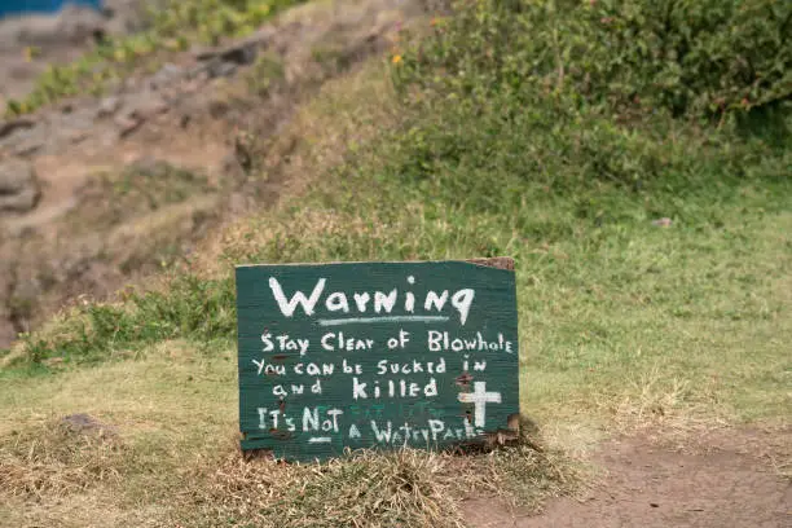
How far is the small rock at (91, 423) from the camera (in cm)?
492.6
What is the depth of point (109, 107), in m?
13.531
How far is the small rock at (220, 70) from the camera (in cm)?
1350.8
